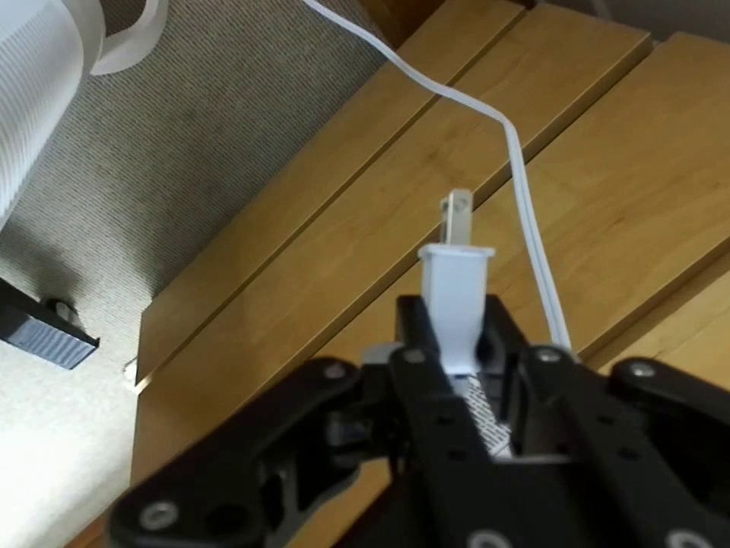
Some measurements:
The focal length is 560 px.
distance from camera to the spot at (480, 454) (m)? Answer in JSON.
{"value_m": 0.089}

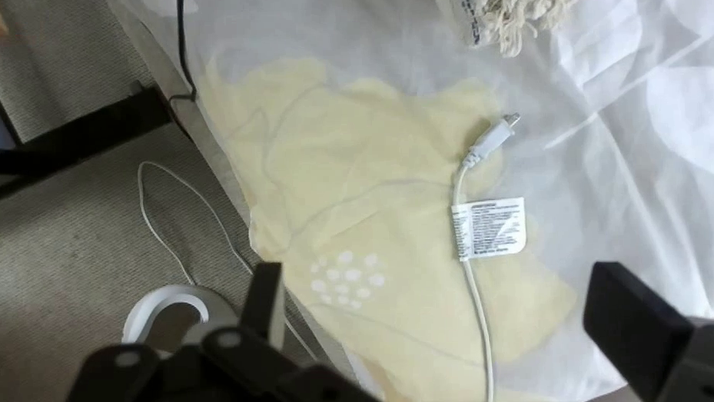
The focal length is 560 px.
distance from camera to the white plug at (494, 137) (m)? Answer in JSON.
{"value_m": 0.518}

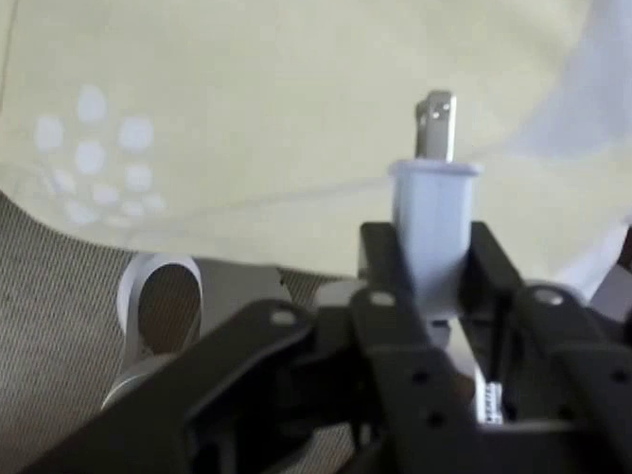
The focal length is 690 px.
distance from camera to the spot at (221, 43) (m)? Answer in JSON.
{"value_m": 0.245}

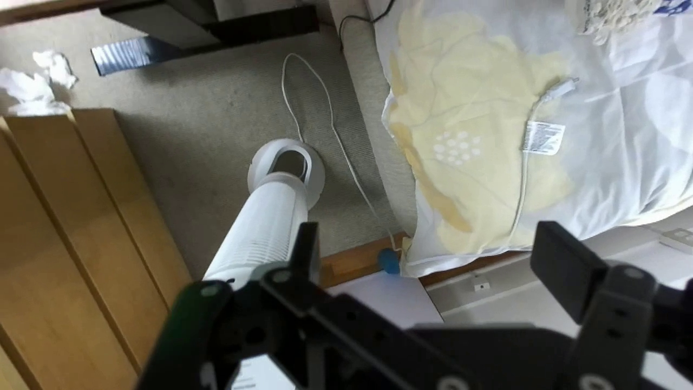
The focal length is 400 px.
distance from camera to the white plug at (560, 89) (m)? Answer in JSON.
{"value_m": 0.633}

